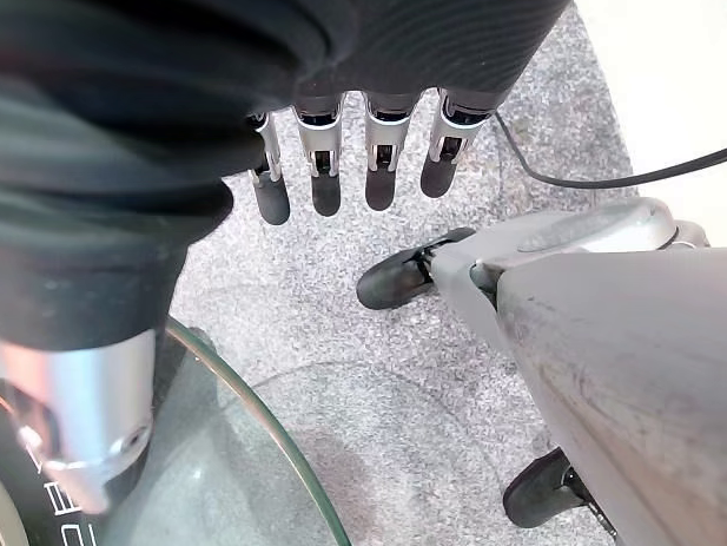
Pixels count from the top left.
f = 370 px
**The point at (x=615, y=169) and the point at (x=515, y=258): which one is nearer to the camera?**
The point at (x=515, y=258)

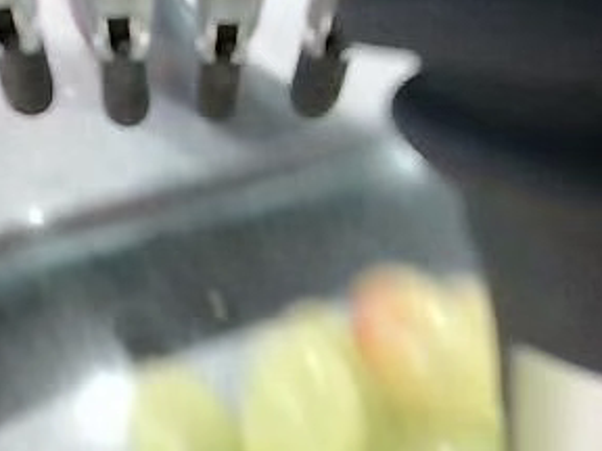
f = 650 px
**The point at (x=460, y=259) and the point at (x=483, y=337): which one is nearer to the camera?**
The point at (x=483, y=337)

